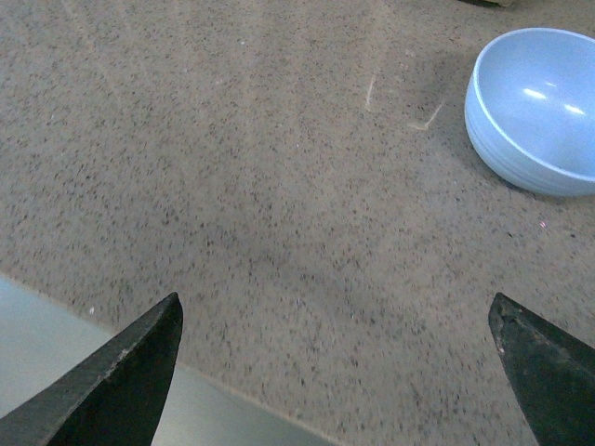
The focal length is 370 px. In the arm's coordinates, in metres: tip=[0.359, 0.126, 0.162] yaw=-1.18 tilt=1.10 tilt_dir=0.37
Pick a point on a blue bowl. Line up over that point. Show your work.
Blue bowl: pixel (530, 102)
Where the gripper would land: (298, 389)
Offset right in the image ≈ 0.187 m
Offset up in the image ≈ 0.216 m
Image right, in the arm's axes = (cos(yaw), sin(yaw)) = (cos(-1.18), sin(-1.18)) = (0.381, -0.925)
Image up, in the arm's axes = (-sin(yaw), cos(yaw)) = (0.925, 0.381)
Move = offset right × image right + offset up × image up = 0.187 × (0.381, -0.925) + 0.216 × (0.925, 0.381) = (0.271, -0.091) m
New position = tip + move = (0.359, 0.126) + (0.271, -0.091) = (0.630, 0.035) m
Length of the move = √(0.271² + (-0.091)²) = 0.286 m
Already lined up (within 0.02 m)? 0.286 ≥ 0.02, so no
